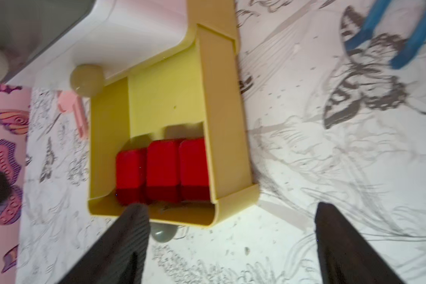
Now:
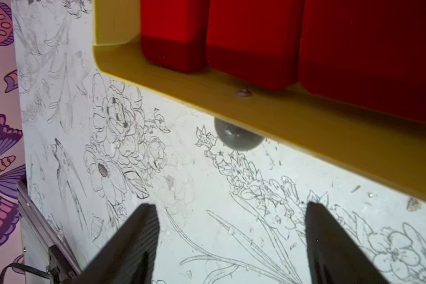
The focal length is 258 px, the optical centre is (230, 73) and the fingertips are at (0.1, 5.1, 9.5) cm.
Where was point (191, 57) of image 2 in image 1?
[140, 196]
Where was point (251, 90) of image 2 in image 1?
[167, 206]
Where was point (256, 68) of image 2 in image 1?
[166, 193]
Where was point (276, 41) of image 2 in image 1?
[171, 178]
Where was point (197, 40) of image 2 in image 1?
[142, 186]
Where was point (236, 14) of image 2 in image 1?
[156, 168]
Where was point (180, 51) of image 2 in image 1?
[135, 193]
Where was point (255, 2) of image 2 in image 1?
[162, 161]
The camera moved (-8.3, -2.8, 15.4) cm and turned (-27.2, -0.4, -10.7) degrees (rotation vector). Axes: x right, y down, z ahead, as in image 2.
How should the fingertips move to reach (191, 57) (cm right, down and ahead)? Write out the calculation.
In image 1: (140, 196)
Lens distortion: small
Corrected for the turn = (140, 196) rotated by (27.2, 0.4, 10.7) degrees = (141, 49)
Shift in x = 141 - 191 = -50 px
Pixels from centre = 141 - 230 = -89 px
Depth = (focal length × move right - pixels from centre × move ahead) / shift = (258 × (-8.3) - (-89) × 15.4) / (-50) = (-2141.4 - (-1370.6)) / (-50) = -770.8 / (-50) = 15.4 cm
Right of the camera = (x - centre x) × depth / focal length = (191 - 230) × 15.4 / 258 = -2.3 cm
Down from the camera = (y - centre y) × depth / focal length = (57 - 73) × 15.4 / 258 = -1.0 cm
From the fingertips = (right, down, depth) - fingertips = (-2.3, -1.0, 15.4) - (0.1, 5.1, 9.5) = (-2.4, -6.1, 5.9) cm
Is that point where the fingertips would close? no
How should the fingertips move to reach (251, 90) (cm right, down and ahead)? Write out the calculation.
In image 1: (167, 206)
Lens distortion: small
Corrected for the turn = (167, 206) rotated by (27.2, 0.4, 10.7) degrees = (165, 62)
Shift in x = 165 - 251 = -86 px
Pixels from centre = 165 - 230 = -65 px
Depth = (focal length × move right - pixels from centre × move ahead) / shift = (258 × (-8.3) - (-65) × 15.4) / (-86) = (-2141.4 - (-1001)) / (-86) = -1140.4 / (-86) = 13.3 cm
Right of the camera = (x - centre x) × depth / focal length = (251 - 230) × 13.3 / 258 = 1.1 cm
Down from the camera = (y - centre y) × depth / focal length = (90 - 73) × 13.3 / 258 = 0.9 cm
From the fingertips = (right, down, depth) - fingertips = (1.1, 0.9, 13.3) - (0.1, 5.1, 9.5) = (1.0, -4.2, 3.8) cm
Is that point where the fingertips would close? no
